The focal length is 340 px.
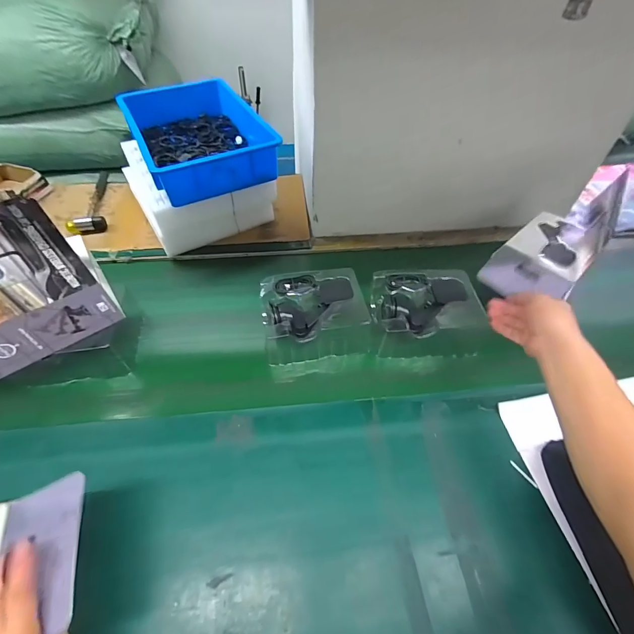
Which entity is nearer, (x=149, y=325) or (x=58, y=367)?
(x=58, y=367)

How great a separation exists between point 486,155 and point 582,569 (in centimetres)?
80.9

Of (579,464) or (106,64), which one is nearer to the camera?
(579,464)

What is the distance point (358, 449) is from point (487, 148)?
74.1 centimetres

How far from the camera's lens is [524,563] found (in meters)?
0.449

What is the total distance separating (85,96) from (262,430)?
1.666 m

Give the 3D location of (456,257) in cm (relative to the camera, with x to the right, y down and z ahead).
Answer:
(38.4, -16.5, 92.7)

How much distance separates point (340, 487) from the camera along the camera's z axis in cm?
55.9

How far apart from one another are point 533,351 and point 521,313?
7.4cm

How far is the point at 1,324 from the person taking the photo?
478 mm

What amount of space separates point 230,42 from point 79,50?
1148 millimetres

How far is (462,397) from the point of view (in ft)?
1.940

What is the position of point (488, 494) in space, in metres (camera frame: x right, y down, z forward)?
(0.259, 0.267, 0.507)

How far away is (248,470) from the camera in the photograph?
1.804ft

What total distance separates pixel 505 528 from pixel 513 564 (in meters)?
0.041

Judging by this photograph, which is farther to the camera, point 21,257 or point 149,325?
point 149,325

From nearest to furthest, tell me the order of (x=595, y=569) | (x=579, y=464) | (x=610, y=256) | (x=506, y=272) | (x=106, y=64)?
1. (x=579, y=464)
2. (x=595, y=569)
3. (x=506, y=272)
4. (x=610, y=256)
5. (x=106, y=64)

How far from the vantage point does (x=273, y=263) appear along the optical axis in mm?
898

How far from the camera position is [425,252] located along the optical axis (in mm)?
929

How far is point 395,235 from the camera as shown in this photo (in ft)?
2.811

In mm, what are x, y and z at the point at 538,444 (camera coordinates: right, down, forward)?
(355, 205, 539)

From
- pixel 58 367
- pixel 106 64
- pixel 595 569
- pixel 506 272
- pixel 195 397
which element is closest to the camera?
pixel 595 569

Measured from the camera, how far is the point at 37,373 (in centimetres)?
59.4
